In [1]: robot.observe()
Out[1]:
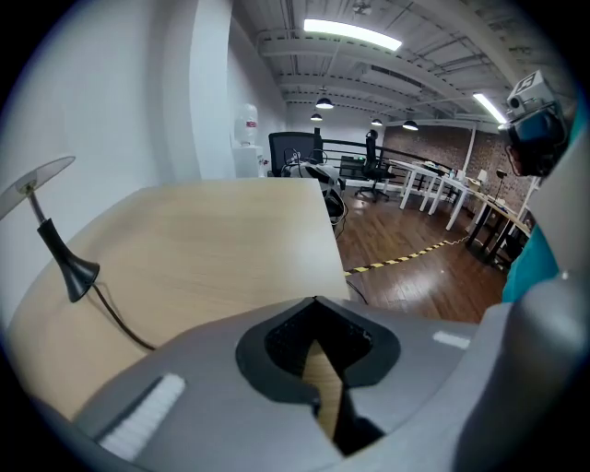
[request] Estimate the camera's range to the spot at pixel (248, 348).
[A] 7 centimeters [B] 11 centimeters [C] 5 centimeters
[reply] [C] 5 centimeters
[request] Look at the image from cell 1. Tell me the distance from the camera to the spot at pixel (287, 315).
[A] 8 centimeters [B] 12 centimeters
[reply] [A] 8 centimeters
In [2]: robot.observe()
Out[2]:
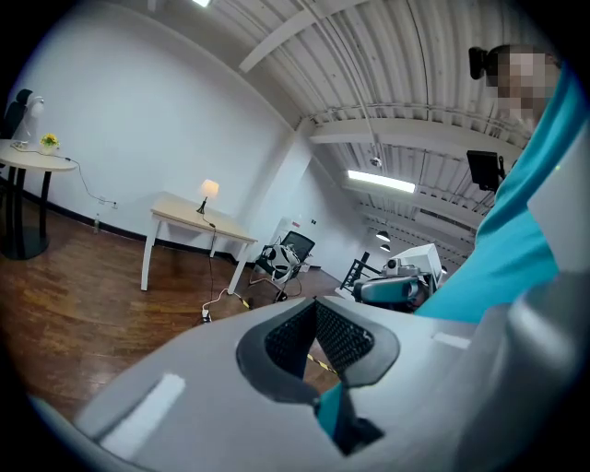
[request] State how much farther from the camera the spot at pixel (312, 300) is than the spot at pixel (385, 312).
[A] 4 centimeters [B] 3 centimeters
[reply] [B] 3 centimeters
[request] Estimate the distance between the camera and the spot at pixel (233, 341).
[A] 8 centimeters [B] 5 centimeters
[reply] [B] 5 centimeters
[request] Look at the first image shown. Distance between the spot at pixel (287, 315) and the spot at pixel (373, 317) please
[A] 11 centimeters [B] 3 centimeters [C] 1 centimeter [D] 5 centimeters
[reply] [D] 5 centimeters
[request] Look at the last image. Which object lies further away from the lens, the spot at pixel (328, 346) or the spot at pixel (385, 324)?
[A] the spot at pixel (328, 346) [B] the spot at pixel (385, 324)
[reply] [A] the spot at pixel (328, 346)
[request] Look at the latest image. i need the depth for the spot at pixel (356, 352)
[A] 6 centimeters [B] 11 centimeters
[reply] [A] 6 centimeters
